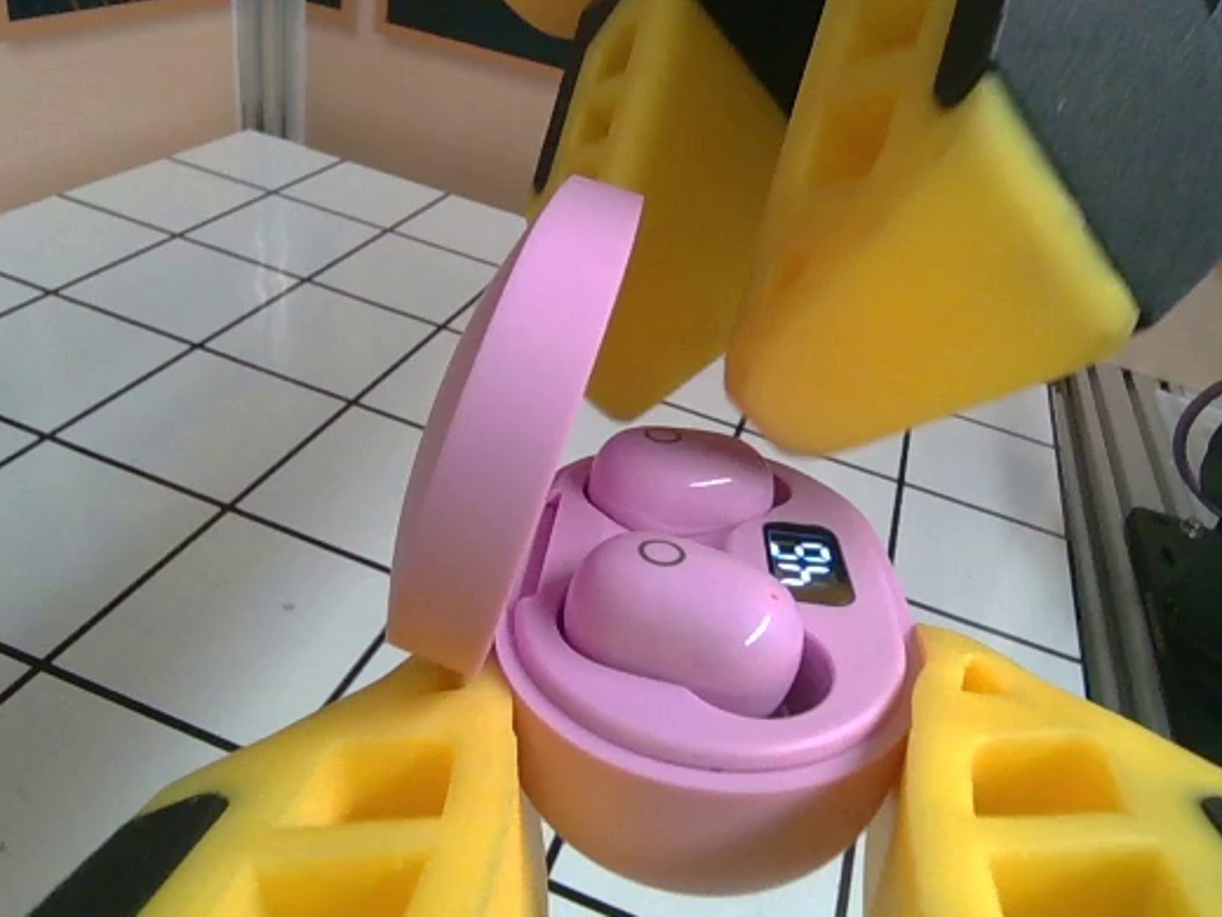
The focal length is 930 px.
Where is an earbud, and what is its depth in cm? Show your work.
Location: (663, 610)
Opposite edges: (573, 574), (800, 659)
Size in pixels = √((800 - 573)² + (659 - 574)²) = 242 px
True size ≈ 2.0 cm
Depth = focal length · true size / size in pixels = 930 · 2.0 / 242 = 7.7 cm
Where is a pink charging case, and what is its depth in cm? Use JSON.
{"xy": [715, 570], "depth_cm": 8.0}
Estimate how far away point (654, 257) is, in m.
0.132
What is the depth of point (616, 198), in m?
0.083
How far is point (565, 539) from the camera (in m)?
0.090
